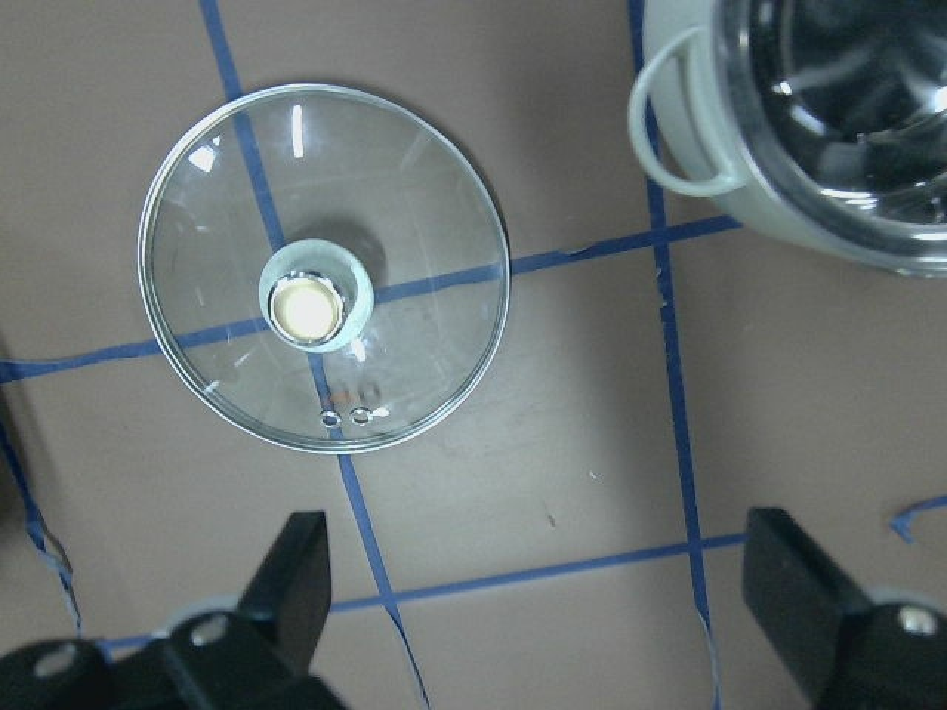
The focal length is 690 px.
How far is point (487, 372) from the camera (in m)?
0.470
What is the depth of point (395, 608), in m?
0.535
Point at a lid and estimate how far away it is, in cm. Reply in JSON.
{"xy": [323, 258], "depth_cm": 39.8}
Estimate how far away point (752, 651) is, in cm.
54.9
